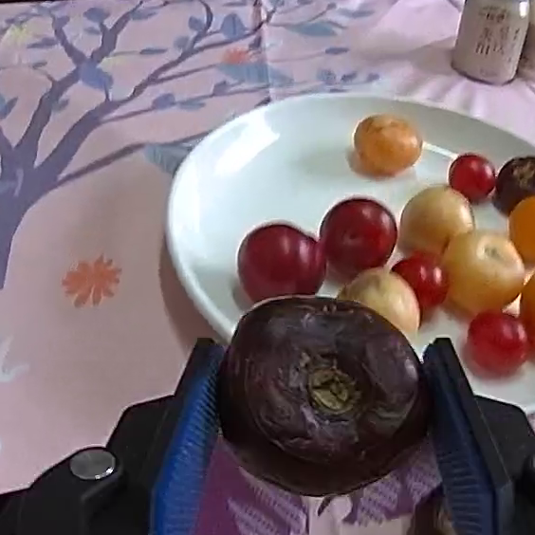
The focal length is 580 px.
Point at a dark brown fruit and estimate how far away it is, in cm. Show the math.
Pixel: (322, 397)
Endpoints: (222, 387), (429, 407)
Size in the image = √((429 − 222)² + (407 − 387)²) = 208 px
Physical size ≈ 3.9 cm
Distance = focal length × physical size ÷ size in the image = 580 × 3.9 ÷ 208 = 10.9 cm
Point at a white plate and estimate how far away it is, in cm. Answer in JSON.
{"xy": [280, 162], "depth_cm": 36.0}
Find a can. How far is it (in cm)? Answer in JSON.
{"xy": [496, 12], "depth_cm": 49.2}
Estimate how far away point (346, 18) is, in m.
0.603
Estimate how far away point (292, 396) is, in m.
0.103
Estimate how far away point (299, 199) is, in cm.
34.3
